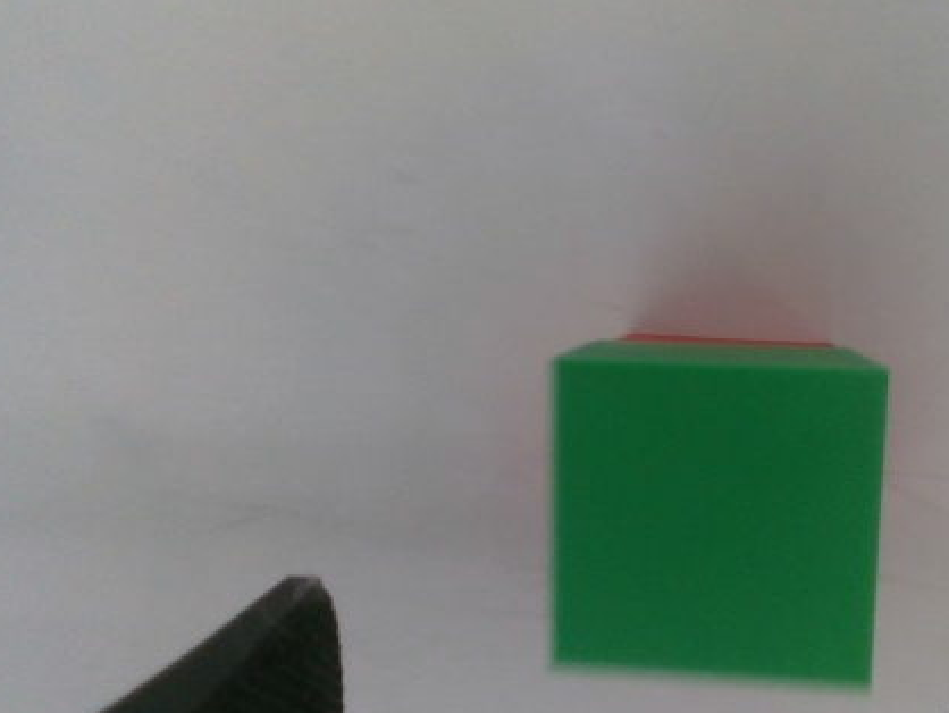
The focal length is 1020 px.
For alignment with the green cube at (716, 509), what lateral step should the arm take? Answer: I'd say 12 mm right.
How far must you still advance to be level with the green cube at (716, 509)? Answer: The green cube at (716, 509): 27 mm.
